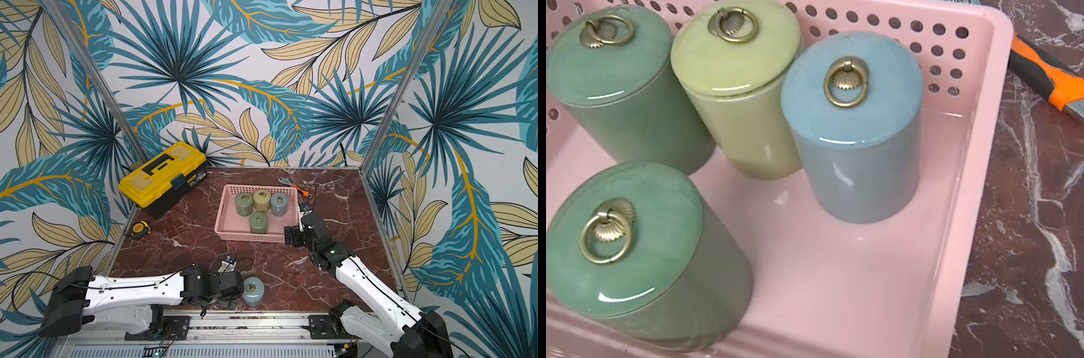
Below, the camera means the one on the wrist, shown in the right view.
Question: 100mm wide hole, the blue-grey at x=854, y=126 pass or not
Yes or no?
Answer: Yes.

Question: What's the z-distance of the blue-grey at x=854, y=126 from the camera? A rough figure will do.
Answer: 220mm.

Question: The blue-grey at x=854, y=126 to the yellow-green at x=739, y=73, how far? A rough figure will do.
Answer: 77mm.

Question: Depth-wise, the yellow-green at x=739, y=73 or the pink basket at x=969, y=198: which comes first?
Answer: The pink basket.

